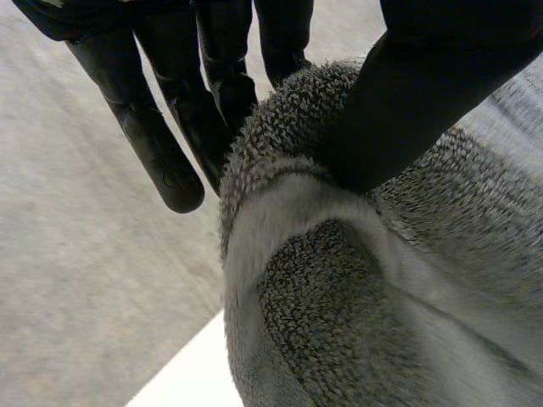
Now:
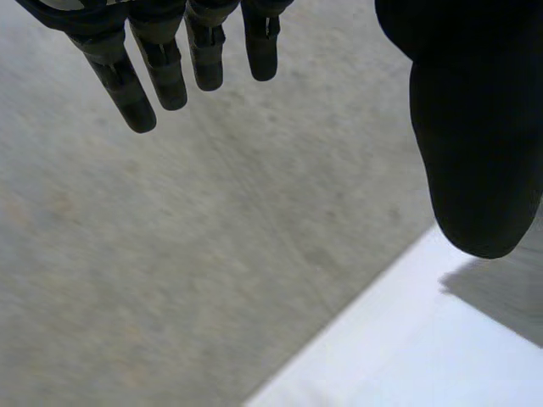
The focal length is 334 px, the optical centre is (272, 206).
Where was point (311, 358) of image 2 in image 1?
[193, 349]
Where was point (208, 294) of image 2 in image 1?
[105, 308]
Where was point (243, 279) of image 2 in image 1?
[135, 293]
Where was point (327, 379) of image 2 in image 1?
[201, 365]
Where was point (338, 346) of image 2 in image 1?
[213, 339]
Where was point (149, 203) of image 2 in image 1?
[46, 237]
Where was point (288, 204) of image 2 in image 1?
[174, 229]
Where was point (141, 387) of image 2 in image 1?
[46, 391]
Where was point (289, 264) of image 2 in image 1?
[175, 277]
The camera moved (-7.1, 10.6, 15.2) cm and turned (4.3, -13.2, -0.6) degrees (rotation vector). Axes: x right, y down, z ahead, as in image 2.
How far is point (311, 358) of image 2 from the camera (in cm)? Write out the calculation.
Match in image 1: (193, 349)
Lens distortion: small
Without the rotation = (193, 349) rotated by (-4.3, 13.2, 0.6) degrees = (268, 375)
Parallax in x = 268 - 311 = -43 px
Pixels from centre = 268 - 272 = -4 px
Depth = (focal length * move right - pixels from centre * move ahead) / parallax = (334 * (-7.1) - (-4) * 15.2) / (-43) = (-2371.4 - (-60.8)) / (-43) = -2310.6 / (-43) = 53.7 cm
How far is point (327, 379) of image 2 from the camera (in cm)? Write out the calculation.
Match in image 1: (201, 365)
Lens distortion: small
Without the rotation = (201, 365) rotated by (-4.3, 13.2, 0.6) degrees = (276, 393)
Parallax in x = 276 - 327 = -51 px
Pixels from centre = 276 - 272 = 4 px
Depth = (focal length * move right - pixels from centre * move ahead) / parallax = (334 * (-7.1) - 4 * 15.2) / (-51) = (-2371.4 - 60.8) / (-51) = -2432.2 / (-51) = 47.7 cm
